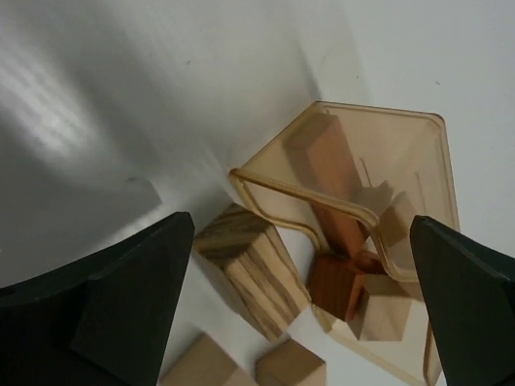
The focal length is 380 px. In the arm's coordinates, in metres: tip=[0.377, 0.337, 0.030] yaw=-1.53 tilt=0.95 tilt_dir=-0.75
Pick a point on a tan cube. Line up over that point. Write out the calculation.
Tan cube: at (291, 372)
Going straight down, the gripper lands at: (239, 201)
Offset right in the picture ≈ 0.025 m
Offset up in the picture ≈ -0.107 m
Picture right, in the arm's axes = (cos(yaw), sin(yaw)) = (cos(-1.53), sin(-1.53)) = (0.041, -0.999)
Picture up, in the arm's axes = (-sin(yaw), cos(yaw)) = (0.999, 0.041)
Move = offset right · picture right + offset up · picture up = 0.025 · (0.041, -0.999) + (-0.107) · (0.999, 0.041) = (-0.106, -0.029) m
New position = tip + move = (0.377, 0.337) + (-0.106, -0.029) = (0.271, 0.308) m
Length of the move = √((-0.106)² + (-0.029)²) = 0.110 m
Lined up already (within 0.02 m)? 0.110 ≥ 0.02, so no
